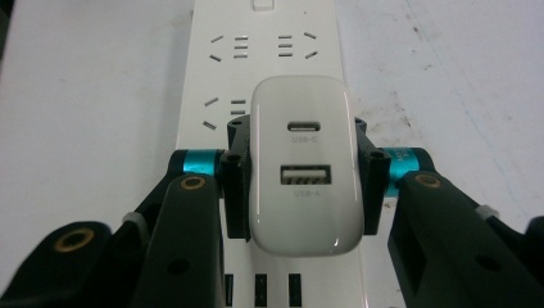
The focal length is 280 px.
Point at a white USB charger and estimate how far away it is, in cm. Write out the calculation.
Pixel: (306, 167)
Edge pixels: (306, 76), (306, 256)
Size in pixels = 256 - 76 = 180 px
True size: about 6.3 cm
Depth = focal length * true size / size in pixels = 280 * 6.3 / 180 = 9.8 cm
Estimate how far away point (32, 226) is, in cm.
15.7
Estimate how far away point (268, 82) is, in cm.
10.3
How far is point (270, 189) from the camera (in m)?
0.088
